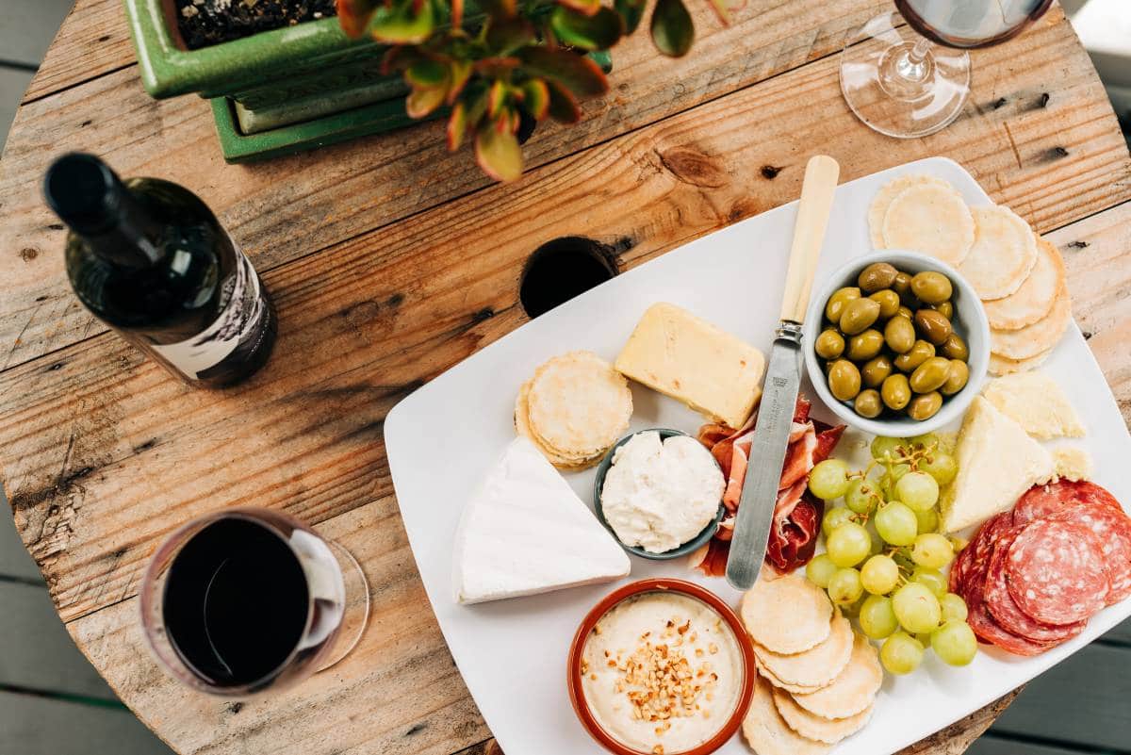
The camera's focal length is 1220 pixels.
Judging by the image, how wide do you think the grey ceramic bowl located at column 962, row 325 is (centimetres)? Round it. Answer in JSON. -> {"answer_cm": 10}
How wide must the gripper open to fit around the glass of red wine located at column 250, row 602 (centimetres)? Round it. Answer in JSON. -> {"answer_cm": 9}
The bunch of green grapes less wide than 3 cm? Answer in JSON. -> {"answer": false}
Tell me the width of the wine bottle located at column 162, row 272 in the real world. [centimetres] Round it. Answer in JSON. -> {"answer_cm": 7}
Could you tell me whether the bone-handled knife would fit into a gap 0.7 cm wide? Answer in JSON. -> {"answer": false}
